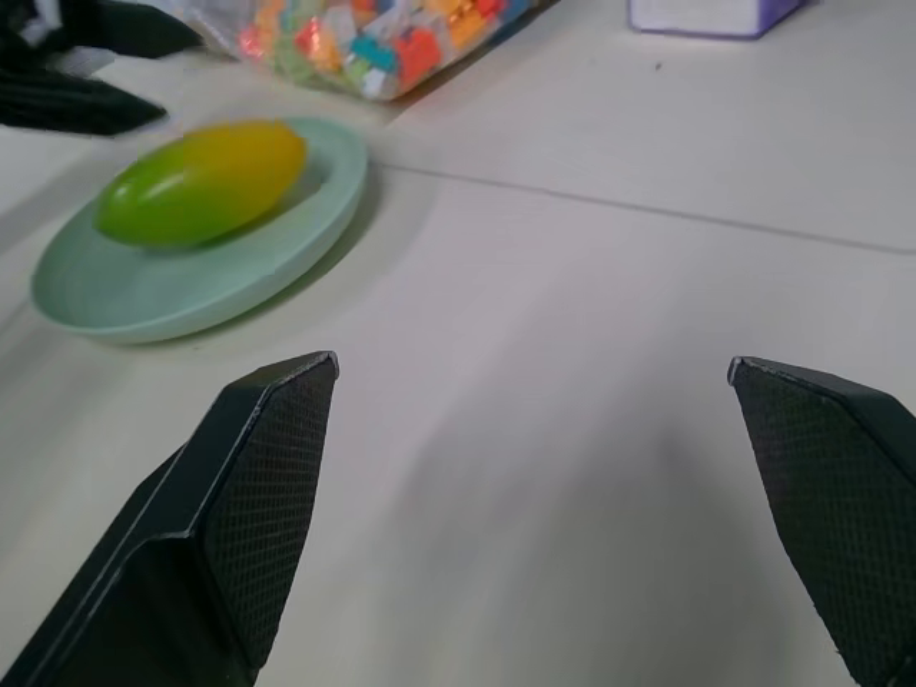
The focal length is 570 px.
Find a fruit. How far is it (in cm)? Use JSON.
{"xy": [201, 179], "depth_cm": 27.1}
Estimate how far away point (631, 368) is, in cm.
19.2
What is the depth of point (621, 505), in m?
0.159
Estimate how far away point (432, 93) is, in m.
0.381
